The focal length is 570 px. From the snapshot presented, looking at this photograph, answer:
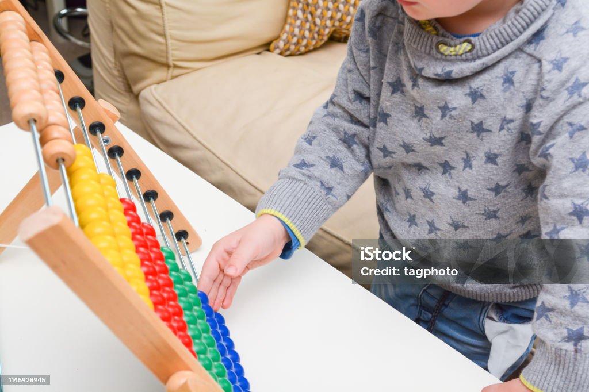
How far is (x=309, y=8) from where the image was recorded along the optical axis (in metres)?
1.23

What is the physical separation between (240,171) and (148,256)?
559mm

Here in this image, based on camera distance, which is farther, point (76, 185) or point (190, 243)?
point (190, 243)

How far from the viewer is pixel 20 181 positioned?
73 cm

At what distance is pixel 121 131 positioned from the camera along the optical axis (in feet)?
2.69

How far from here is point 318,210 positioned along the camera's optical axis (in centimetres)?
66

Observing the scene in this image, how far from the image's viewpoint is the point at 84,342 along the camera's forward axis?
0.55 m

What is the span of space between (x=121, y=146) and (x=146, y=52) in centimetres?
61

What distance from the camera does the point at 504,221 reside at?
2.09 feet

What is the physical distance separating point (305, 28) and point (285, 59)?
0.08 meters

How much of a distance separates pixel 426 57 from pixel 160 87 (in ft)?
2.37

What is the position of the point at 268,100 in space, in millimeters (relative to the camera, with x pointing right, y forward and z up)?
(-52, 1139, 190)

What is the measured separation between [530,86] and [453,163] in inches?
4.8

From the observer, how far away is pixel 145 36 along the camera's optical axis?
1123mm

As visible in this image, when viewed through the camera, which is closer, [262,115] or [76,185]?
[76,185]

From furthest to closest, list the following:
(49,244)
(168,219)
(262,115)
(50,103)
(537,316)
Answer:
(262,115) > (168,219) > (537,316) > (50,103) > (49,244)

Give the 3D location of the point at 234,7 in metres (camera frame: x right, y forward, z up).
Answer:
(-0.12, 1.18, 0.39)

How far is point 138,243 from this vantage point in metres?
0.48

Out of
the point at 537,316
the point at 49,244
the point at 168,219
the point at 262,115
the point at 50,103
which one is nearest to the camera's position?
the point at 49,244

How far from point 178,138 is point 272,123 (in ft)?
0.61

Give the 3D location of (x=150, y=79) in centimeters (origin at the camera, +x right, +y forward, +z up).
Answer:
(-30, 119, 24)

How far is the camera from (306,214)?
0.65m

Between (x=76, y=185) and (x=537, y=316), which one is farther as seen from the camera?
(x=537, y=316)
